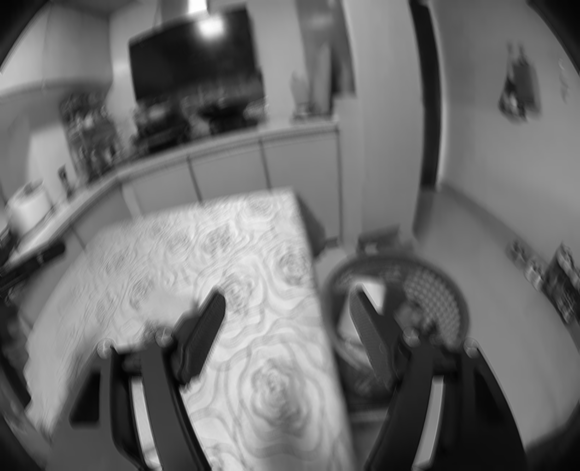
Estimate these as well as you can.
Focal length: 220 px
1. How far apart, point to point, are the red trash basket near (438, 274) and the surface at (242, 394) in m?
0.304 m
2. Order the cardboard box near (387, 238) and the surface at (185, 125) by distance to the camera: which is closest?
The cardboard box near (387, 238)
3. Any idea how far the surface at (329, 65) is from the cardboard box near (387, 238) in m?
0.905 m
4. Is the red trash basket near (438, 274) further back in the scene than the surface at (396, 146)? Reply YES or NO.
NO
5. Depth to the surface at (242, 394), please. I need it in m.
0.177 m
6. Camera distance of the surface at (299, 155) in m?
1.043 m
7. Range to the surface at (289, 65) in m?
1.190 m
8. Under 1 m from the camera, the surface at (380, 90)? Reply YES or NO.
YES
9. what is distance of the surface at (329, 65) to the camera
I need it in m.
0.809 m
